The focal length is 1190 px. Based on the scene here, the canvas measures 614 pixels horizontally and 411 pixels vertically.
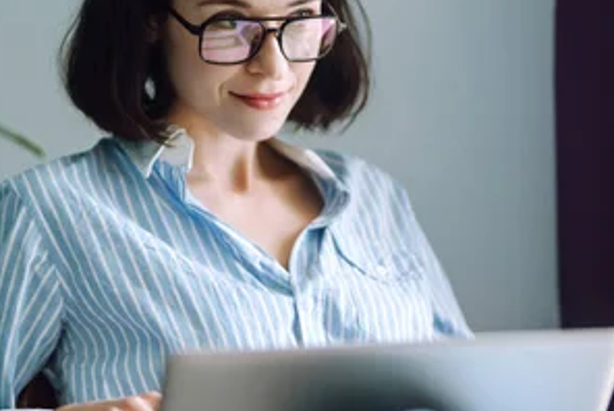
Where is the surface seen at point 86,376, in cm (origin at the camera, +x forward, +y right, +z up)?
(132, -25, -19)

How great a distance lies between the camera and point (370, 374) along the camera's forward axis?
977mm

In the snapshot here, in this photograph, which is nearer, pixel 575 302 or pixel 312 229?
pixel 312 229

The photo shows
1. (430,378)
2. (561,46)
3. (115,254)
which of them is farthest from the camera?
(561,46)

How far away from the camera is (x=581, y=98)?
1.82 metres

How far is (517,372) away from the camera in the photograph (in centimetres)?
102

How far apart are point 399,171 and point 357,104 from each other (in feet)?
0.76

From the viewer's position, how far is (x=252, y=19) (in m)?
1.33

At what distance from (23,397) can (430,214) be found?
847 millimetres

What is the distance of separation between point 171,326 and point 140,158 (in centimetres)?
23

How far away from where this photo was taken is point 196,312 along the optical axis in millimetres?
1324

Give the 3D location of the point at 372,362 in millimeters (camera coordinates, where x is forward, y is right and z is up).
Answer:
(967, 52, -126)

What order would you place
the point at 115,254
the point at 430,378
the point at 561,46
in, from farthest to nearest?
the point at 561,46, the point at 115,254, the point at 430,378

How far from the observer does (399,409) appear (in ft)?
3.35

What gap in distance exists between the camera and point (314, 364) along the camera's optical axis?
3.12ft

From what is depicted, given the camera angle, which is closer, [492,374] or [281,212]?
[492,374]

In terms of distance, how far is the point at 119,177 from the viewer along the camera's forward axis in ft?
4.68

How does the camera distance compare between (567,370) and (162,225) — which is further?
(162,225)

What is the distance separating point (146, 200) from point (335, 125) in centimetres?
58

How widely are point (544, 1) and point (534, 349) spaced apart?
101cm

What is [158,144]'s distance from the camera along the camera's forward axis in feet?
4.70

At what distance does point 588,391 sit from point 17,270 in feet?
2.02

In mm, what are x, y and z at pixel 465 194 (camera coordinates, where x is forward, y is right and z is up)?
(1957, 254, 18)
